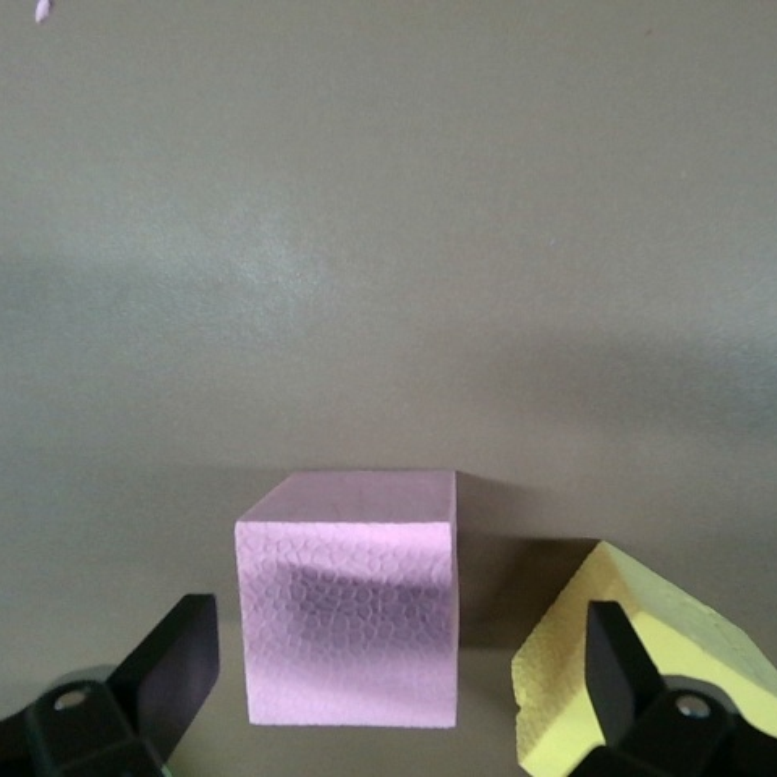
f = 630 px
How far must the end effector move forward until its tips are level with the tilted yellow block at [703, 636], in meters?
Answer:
Approx. 0.018 meters
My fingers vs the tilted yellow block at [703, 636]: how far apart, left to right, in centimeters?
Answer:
Right by 8.7 centimeters
